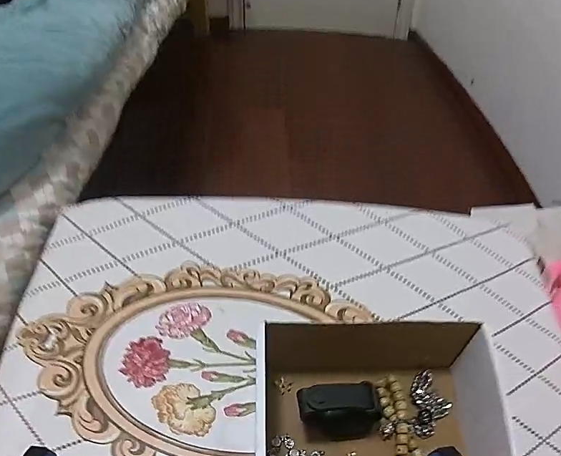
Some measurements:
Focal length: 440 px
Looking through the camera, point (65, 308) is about 386 millimeters away.
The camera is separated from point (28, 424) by 298 millimeters.
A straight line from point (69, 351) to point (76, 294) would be 66 millimeters long.
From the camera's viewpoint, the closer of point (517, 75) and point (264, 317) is point (264, 317).
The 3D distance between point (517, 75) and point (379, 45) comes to 1005 millimeters.
